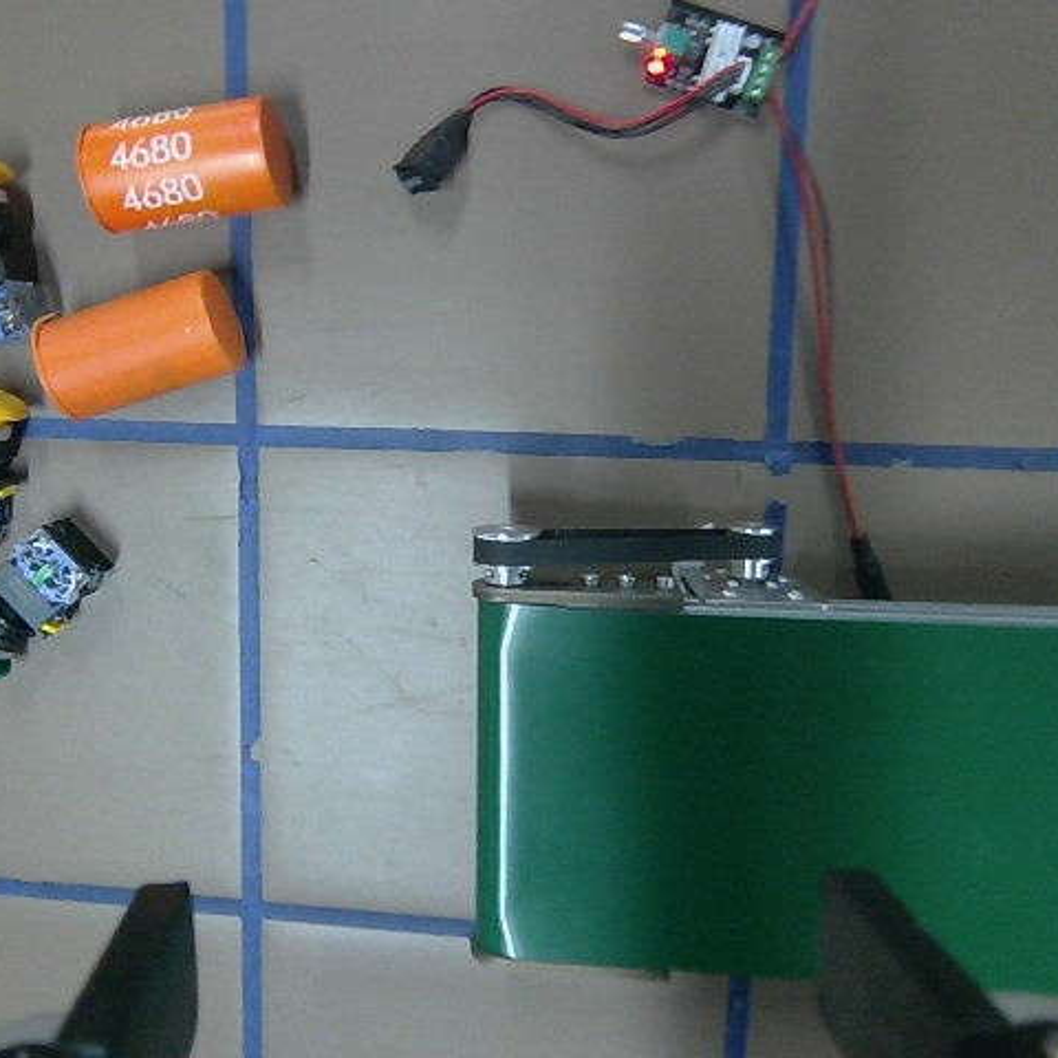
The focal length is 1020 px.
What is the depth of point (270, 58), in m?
0.452
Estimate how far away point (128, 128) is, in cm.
42.3
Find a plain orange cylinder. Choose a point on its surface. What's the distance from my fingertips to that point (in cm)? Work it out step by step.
Where the fingertips would meet: at (497, 899), depth ≈ 16.0 cm
Plain orange cylinder: at (170, 336), depth ≈ 43.5 cm
Ahead = object depth - fingertip depth = 43.5 - 16.0 = 27.5 cm
Right of the fingertips ≈ -11.8 cm
Down from the fingertips ≈ -14.1 cm
Distance = √(ahead² + right² + down²) = √(27.5² + (-11.8)² + (-14.1)²) = 33.1 cm
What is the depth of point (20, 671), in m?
0.512
